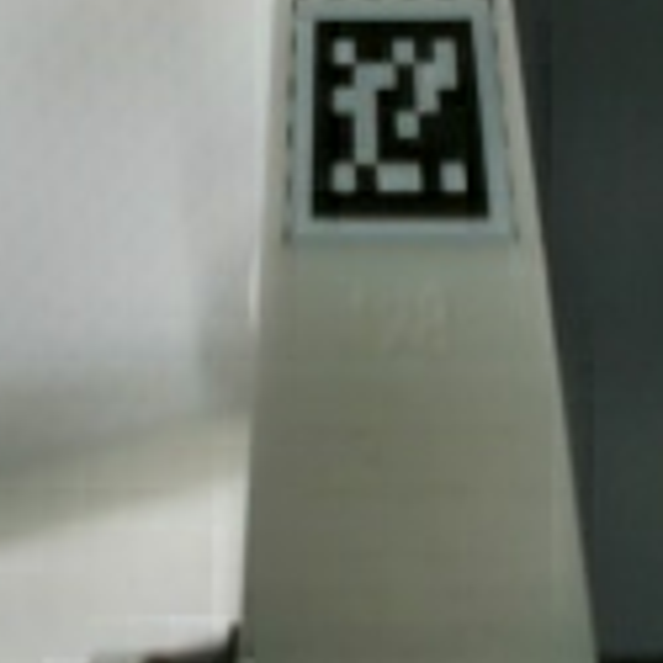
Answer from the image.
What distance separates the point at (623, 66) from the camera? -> Approx. 9.6 inches.
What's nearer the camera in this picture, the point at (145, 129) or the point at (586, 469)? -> The point at (145, 129).
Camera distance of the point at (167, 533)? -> Approx. 8.8 inches.
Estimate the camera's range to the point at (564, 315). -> Approx. 10.1 inches.
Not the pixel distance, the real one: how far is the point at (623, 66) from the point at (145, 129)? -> Approx. 5.4 inches.
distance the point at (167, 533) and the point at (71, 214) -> Approx. 2.1 inches.
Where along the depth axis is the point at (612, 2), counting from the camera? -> Approx. 9.5 inches.
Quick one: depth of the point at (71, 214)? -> Approx. 8.6 inches.
